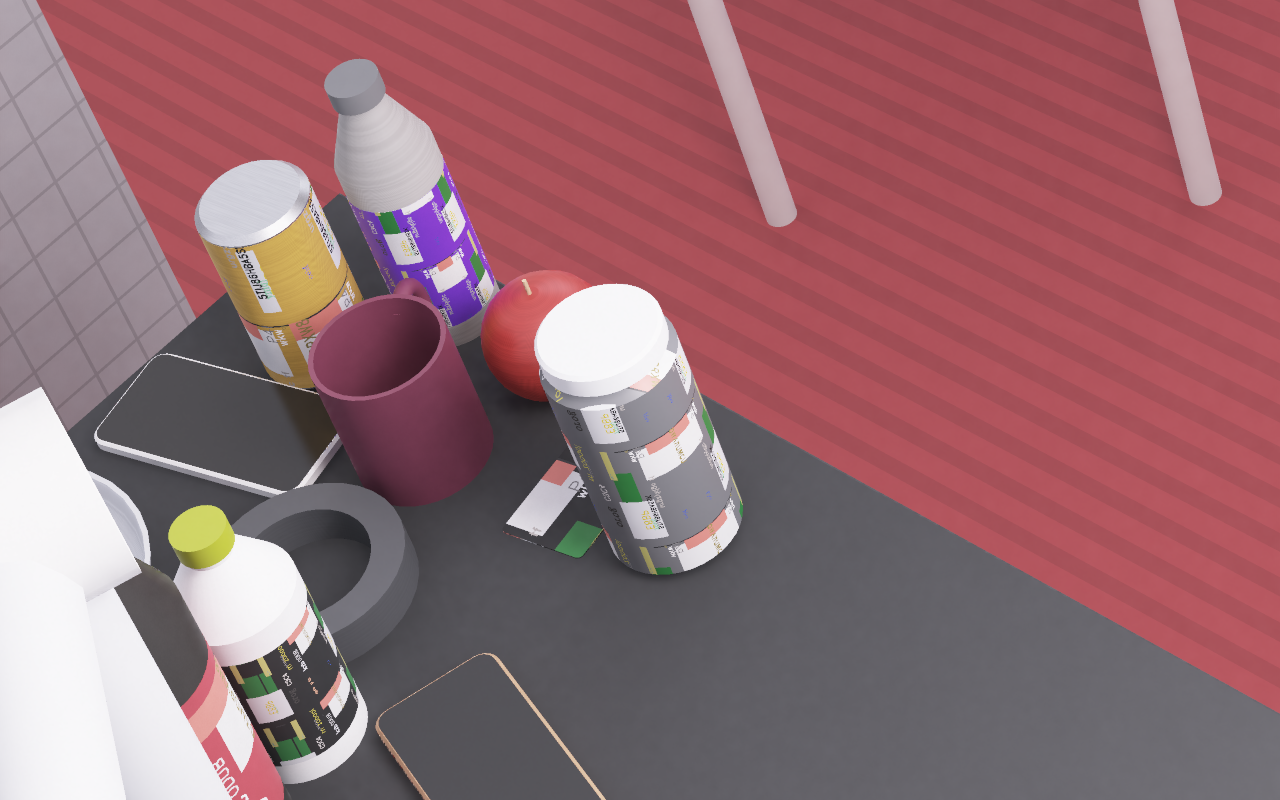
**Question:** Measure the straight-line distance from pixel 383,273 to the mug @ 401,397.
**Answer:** 13 centimetres

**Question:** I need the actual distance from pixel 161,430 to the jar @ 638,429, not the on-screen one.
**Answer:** 37 centimetres

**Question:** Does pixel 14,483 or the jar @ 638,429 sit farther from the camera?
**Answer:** the jar @ 638,429

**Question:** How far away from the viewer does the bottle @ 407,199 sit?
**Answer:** 230 centimetres

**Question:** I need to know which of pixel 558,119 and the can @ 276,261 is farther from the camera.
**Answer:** pixel 558,119

